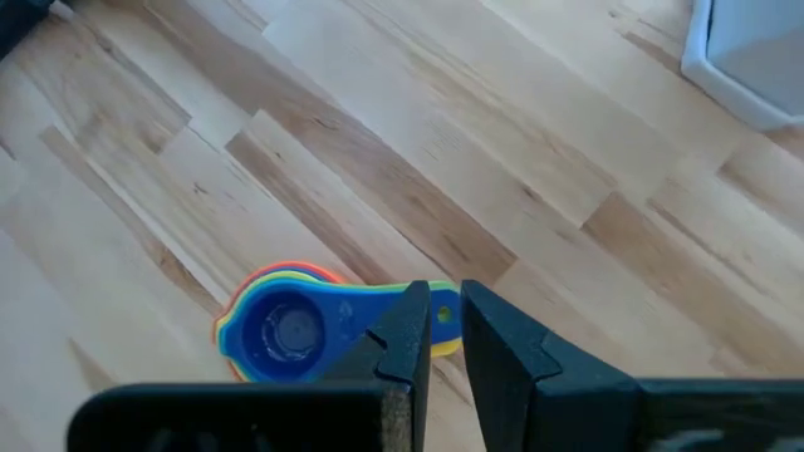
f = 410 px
(1) Forward gap along the tool axis between gripper tips and the yellow handle at column 446, row 347?
1) 18.7 cm
2) 10.1 cm
Solution: 2) 10.1 cm
(2) how far is the yellow handle at column 446, row 347 off the gripper line vertically in the hand cam
1) down by 9.1 cm
2) up by 9.1 cm
Solution: 1) down by 9.1 cm
